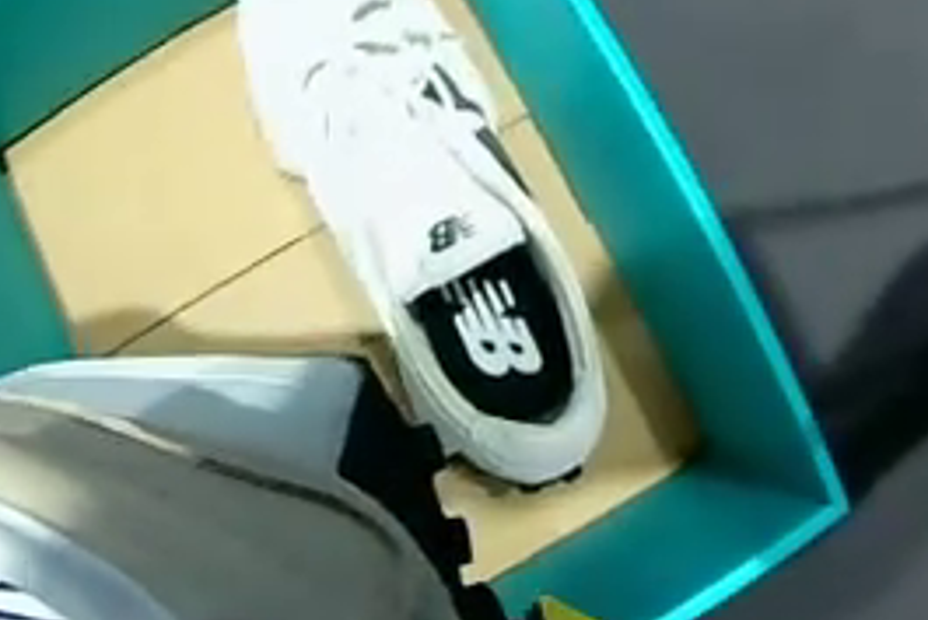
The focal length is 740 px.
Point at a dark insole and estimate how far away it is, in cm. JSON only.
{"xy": [499, 338], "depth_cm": 33.9}
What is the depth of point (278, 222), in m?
0.378
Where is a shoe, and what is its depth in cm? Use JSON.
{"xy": [372, 106], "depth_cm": 29.7}
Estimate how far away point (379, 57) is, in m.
0.303
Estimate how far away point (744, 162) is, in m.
0.407
